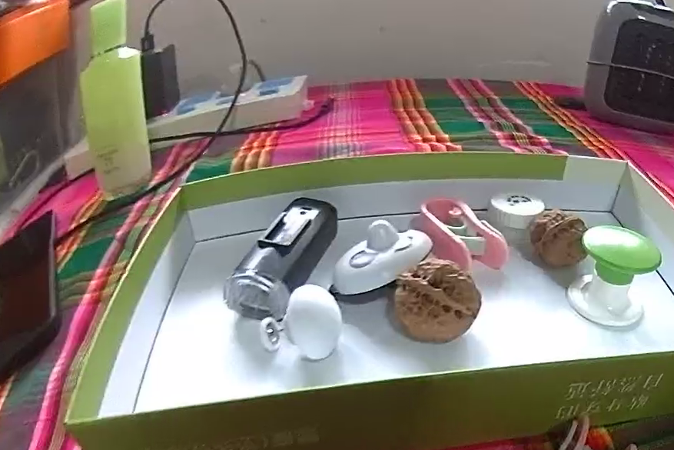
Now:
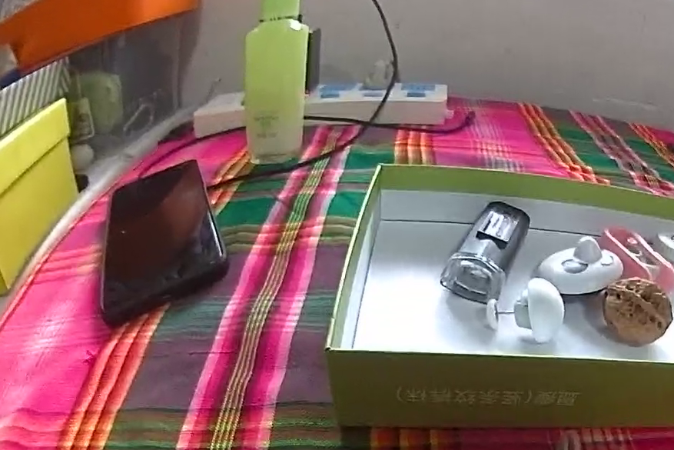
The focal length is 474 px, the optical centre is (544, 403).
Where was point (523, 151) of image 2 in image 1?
[376, 131]
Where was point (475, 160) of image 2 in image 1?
[312, 152]
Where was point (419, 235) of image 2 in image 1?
[227, 251]
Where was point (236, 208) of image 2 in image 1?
[79, 255]
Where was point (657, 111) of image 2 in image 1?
[551, 67]
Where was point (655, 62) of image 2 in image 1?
[543, 16]
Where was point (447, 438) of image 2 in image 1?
out of view
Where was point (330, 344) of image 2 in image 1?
[68, 417]
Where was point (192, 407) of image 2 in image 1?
out of view
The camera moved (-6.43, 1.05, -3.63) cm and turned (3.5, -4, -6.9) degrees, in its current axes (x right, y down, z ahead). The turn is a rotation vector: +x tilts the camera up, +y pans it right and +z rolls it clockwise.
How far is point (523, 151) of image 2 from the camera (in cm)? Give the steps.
Match in image 1: (376, 131)
Lens distortion: too large to triangulate
Depth by eye: about 35.7 cm
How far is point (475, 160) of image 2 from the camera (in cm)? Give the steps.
Match in image 1: (312, 152)
Lens distortion: too large to triangulate
Depth by eye: about 31.4 cm
